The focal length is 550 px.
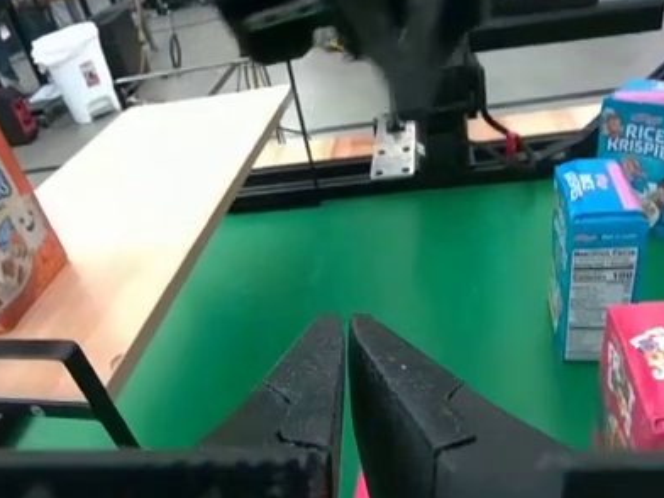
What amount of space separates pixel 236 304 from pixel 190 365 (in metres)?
0.08

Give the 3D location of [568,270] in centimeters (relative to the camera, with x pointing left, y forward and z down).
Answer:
(-14.9, 35.8, 1.3)

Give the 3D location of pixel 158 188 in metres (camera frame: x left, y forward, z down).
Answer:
(0.135, 0.416, -0.047)

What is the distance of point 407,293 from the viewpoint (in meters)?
0.49

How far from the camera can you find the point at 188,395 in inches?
17.26

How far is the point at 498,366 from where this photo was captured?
0.41 metres

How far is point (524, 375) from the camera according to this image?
0.40m

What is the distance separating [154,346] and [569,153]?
1.515ft

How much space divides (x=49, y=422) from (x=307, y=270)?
26.5cm

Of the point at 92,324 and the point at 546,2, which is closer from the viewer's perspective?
the point at 92,324

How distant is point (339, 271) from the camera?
53.5cm

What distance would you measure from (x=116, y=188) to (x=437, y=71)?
0.29 meters

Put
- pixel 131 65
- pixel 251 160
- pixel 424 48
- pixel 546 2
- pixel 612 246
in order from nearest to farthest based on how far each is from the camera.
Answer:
pixel 424 48 → pixel 612 246 → pixel 251 160 → pixel 546 2 → pixel 131 65

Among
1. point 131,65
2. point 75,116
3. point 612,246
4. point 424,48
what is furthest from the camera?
point 131,65

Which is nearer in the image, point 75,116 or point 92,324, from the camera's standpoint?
point 92,324

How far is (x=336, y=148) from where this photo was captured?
29.46 inches

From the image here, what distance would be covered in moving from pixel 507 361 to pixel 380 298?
0.12m

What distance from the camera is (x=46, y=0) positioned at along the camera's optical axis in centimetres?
346.4

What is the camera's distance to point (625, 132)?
46.5cm

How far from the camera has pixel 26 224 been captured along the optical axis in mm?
316

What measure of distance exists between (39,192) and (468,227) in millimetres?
399

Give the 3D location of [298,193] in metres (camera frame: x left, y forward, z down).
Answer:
(0.040, 0.648, -0.065)

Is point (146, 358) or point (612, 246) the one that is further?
point (146, 358)
